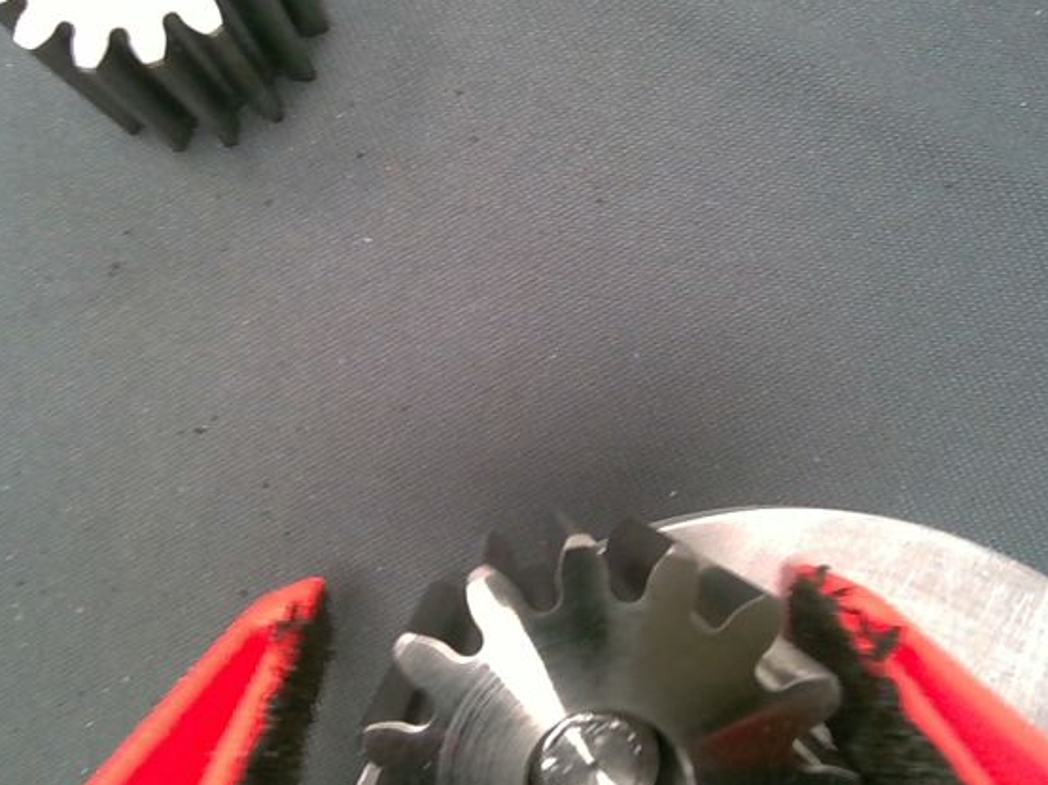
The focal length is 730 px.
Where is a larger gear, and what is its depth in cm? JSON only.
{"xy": [642, 649], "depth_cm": 7.2}
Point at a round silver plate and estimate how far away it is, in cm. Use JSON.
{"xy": [963, 577], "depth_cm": 10.1}
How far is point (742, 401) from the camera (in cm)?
11.0
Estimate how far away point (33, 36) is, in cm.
9.0
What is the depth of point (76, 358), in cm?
11.3
